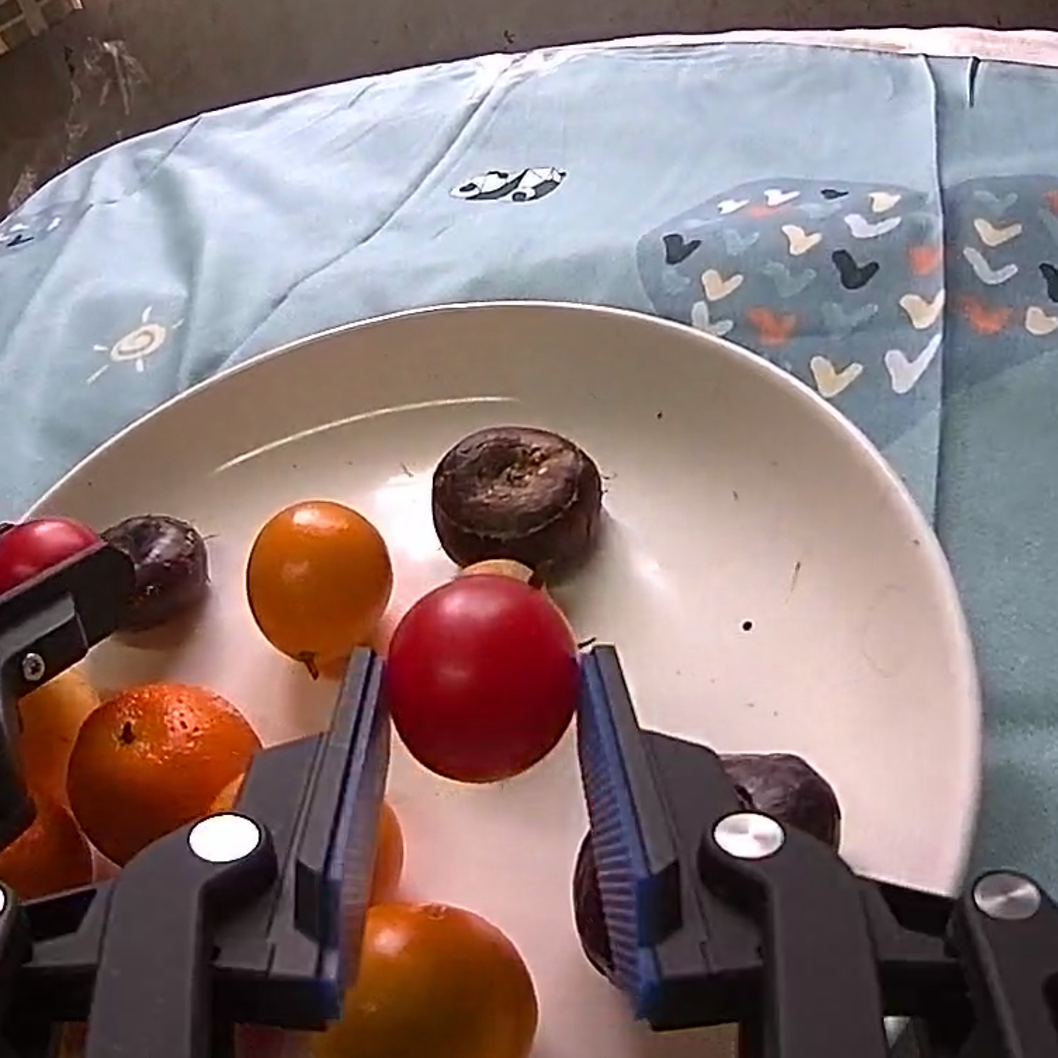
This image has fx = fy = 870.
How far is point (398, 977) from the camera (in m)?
0.112
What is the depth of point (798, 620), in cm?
17.8
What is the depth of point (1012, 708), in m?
0.148
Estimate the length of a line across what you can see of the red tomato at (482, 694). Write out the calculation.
True size ≈ 2.9 cm
Edge pixels: (482, 575), (482, 780)
Size in pixels = 780 − 575 = 205 px
